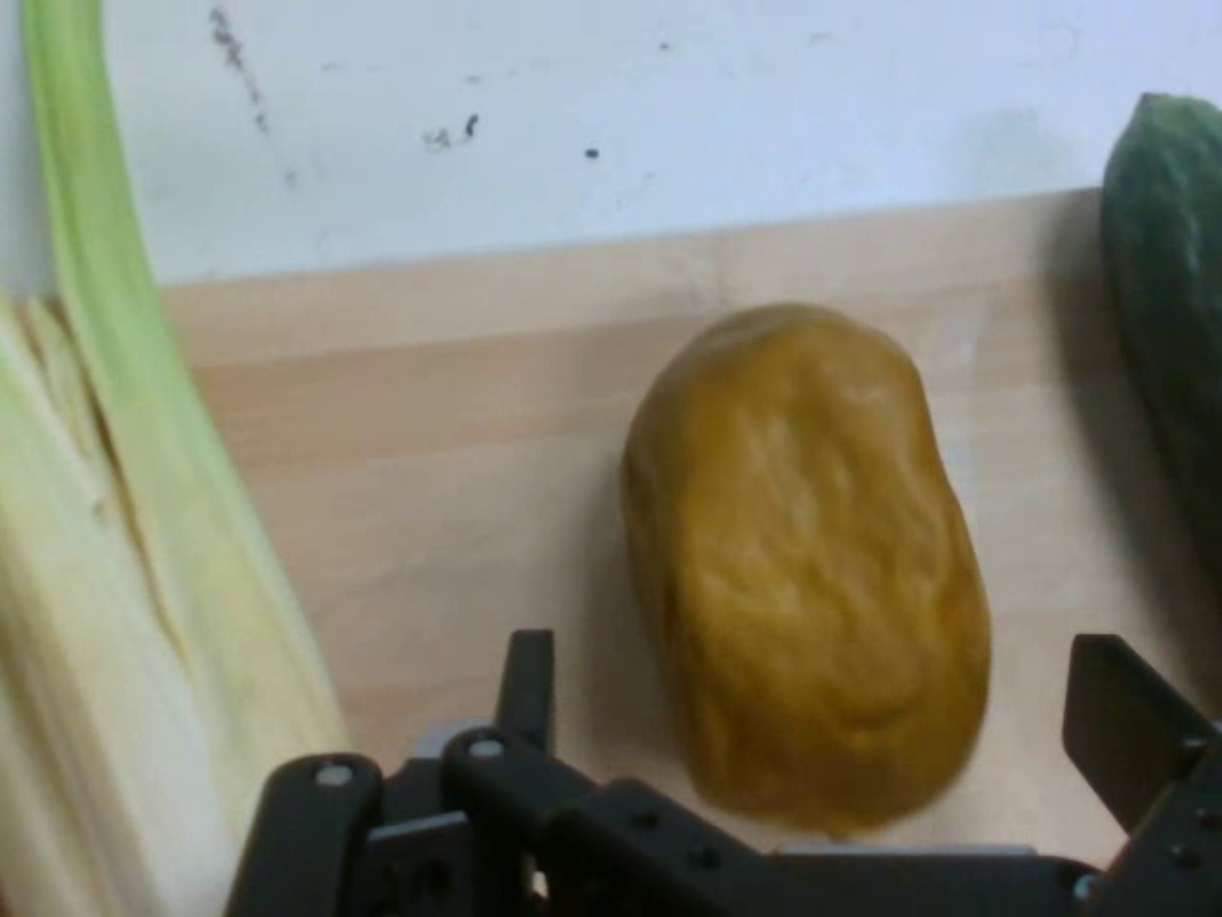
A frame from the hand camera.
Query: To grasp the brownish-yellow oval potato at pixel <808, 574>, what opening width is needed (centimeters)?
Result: It measures about 6.1cm.
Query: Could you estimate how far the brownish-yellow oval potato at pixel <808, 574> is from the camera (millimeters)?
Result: The depth is 206mm.
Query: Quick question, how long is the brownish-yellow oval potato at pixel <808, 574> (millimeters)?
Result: 103mm or so.
